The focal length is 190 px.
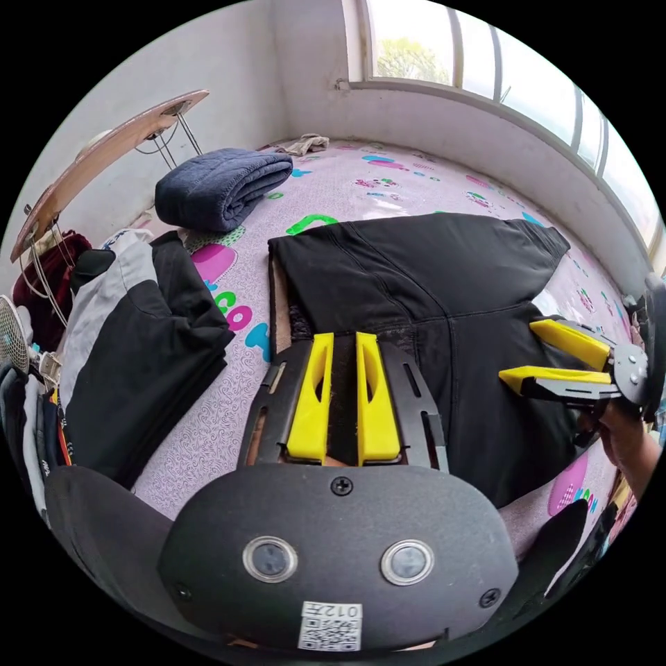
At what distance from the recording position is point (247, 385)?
198 mm

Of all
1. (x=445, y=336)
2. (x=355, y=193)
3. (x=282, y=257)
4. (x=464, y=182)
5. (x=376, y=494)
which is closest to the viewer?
(x=376, y=494)

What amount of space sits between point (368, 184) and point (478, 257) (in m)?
0.393

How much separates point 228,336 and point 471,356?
261 mm

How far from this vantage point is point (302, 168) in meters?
0.576

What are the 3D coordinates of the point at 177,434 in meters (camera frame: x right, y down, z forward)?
(-0.185, 0.112, 0.166)

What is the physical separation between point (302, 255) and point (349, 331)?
5.53 inches

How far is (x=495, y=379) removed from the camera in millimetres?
167

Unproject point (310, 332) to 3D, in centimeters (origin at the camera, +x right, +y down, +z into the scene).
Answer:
(-2.7, -0.6, 20.3)

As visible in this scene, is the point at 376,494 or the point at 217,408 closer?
the point at 376,494

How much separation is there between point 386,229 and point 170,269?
0.360m

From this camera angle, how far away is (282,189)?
46.3 cm

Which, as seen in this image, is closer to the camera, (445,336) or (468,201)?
(445,336)

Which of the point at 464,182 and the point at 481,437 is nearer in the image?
the point at 481,437

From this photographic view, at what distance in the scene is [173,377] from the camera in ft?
0.470

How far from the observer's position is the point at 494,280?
233 millimetres

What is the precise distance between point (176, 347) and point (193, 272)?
13.7 centimetres

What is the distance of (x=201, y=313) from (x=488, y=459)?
13.11 inches

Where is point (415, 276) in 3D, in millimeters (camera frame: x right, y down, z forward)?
(104, -81, 235)

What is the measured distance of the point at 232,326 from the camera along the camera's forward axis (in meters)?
0.231

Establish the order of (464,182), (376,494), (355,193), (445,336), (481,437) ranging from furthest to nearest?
(464,182) → (355,193) → (445,336) → (481,437) → (376,494)

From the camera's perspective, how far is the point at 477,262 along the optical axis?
0.823 feet

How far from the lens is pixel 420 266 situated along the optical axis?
24.4cm
